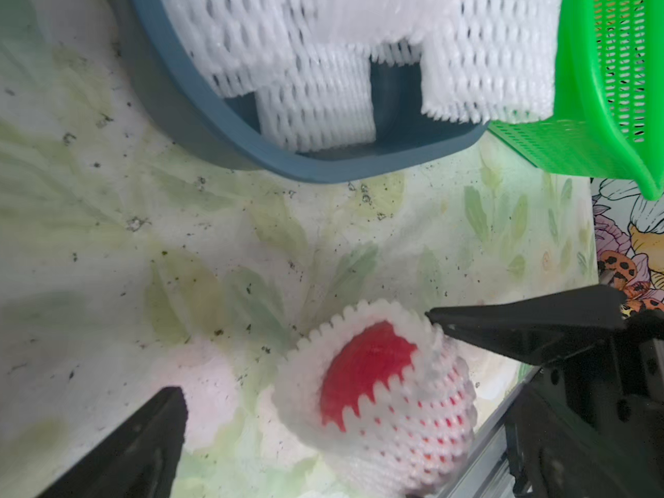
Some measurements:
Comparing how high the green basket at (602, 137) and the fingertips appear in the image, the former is higher.
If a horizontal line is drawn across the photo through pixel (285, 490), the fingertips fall above it.
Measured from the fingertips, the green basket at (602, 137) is 8 inches away.
